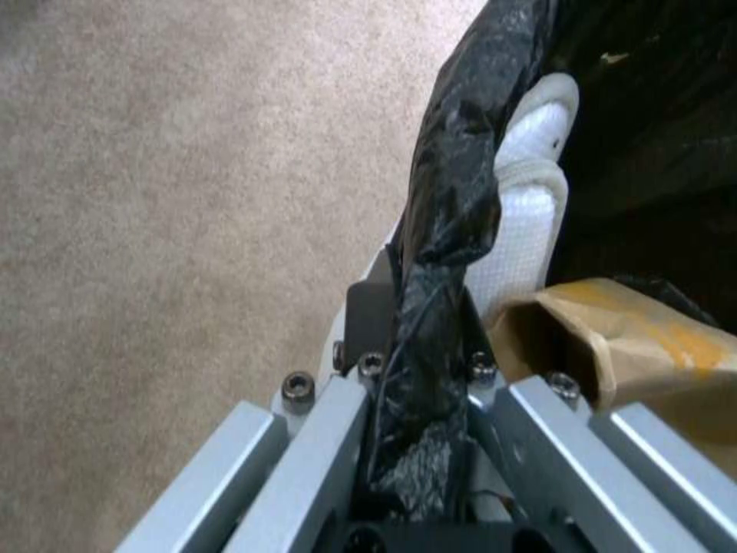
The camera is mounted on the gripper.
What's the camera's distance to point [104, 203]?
43.3cm

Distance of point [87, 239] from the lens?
41.2cm

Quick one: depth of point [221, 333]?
41.5cm

